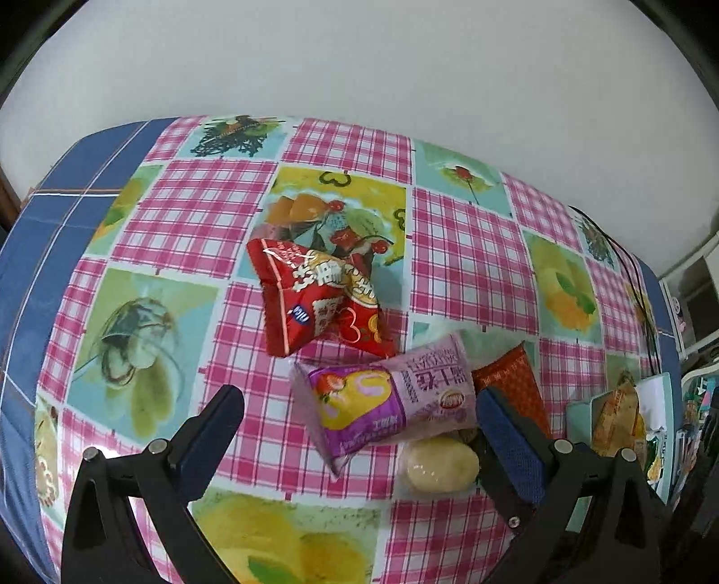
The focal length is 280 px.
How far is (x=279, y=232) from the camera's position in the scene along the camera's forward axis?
18.9cm

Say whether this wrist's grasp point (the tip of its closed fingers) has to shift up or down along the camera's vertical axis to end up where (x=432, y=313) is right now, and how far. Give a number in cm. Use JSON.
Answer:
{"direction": "up", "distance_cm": 3.2}

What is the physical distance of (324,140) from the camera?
0.238 metres

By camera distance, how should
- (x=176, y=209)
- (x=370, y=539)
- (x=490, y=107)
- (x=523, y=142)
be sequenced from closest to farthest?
(x=370, y=539) < (x=176, y=209) < (x=490, y=107) < (x=523, y=142)

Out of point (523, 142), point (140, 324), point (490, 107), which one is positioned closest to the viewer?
point (140, 324)

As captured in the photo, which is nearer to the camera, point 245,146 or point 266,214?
point 266,214

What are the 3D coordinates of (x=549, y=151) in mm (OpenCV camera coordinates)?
(241, -198, 244)

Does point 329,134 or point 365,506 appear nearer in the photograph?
point 365,506

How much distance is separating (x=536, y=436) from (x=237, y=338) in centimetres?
16.1

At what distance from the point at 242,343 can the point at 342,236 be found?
0.102 meters

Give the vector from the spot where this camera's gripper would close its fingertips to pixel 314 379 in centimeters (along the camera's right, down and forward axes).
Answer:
(-2.2, 0.1, 0.6)

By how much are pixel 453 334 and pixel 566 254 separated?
21.1 cm

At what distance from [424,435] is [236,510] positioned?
11.8cm

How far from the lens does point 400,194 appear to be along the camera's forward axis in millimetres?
225

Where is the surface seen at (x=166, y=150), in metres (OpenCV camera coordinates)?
(-0.208, -0.172, 0.209)

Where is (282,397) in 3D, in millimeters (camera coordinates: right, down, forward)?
(-44, 51, 151)

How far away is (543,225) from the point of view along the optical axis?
25.9 centimetres

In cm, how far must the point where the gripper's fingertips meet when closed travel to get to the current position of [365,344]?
2.7

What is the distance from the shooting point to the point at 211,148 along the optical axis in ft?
0.707

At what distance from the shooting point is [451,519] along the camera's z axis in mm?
134

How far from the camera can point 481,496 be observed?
143mm

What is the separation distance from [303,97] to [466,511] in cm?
40.2

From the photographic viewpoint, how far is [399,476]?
0.469 ft

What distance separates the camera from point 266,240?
144mm

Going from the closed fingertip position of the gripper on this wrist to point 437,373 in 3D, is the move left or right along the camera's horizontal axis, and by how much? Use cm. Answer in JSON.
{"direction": "right", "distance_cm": 4.1}

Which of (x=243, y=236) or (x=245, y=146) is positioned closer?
(x=243, y=236)

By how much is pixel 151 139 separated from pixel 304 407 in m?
0.350
